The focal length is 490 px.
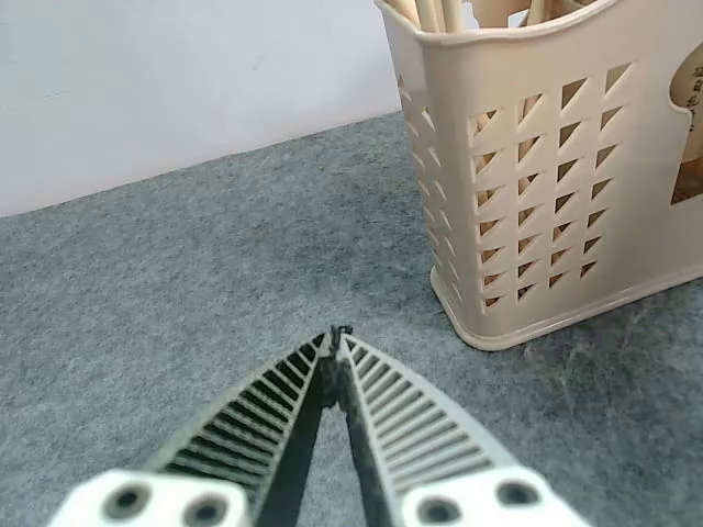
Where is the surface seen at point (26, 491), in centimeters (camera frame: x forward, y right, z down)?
(25.6, -16.8, 11.9)

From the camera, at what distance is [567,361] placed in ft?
0.77

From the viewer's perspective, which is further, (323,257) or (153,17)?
(153,17)

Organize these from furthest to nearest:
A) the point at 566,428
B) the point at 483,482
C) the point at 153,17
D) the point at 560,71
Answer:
the point at 153,17 > the point at 566,428 > the point at 560,71 > the point at 483,482

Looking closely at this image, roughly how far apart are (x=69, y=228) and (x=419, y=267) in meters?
0.32

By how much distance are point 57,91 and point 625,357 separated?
0.46 meters

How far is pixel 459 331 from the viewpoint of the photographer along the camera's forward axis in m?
0.26

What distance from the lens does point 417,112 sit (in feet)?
0.62

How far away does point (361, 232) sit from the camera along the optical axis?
343mm

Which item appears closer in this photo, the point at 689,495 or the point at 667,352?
the point at 689,495

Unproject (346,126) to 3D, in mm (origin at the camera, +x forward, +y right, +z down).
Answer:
(457, -4, -125)

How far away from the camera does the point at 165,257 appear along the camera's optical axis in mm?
378

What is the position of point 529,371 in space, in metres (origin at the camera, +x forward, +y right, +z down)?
(0.237, 0.085, 0.052)

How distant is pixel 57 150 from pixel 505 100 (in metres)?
0.44

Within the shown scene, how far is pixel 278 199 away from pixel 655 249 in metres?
0.26

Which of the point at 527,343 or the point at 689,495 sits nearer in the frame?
the point at 689,495

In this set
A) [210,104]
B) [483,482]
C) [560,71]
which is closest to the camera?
[483,482]

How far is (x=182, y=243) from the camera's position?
38.5 cm

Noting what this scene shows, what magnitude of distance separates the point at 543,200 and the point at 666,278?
0.343 ft

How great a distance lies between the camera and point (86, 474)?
25.4cm

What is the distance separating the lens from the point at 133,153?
0.47 metres

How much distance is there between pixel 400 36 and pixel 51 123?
39.4cm

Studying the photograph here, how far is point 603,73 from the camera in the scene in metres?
0.16
